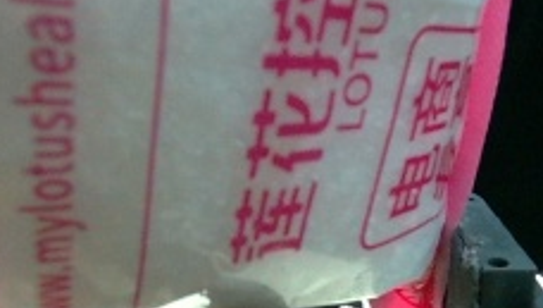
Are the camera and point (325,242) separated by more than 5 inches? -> No
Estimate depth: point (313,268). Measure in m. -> 0.069 metres
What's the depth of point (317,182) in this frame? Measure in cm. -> 6.4 centimetres
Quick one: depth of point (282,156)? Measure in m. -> 0.061 metres
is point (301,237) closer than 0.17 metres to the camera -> Yes
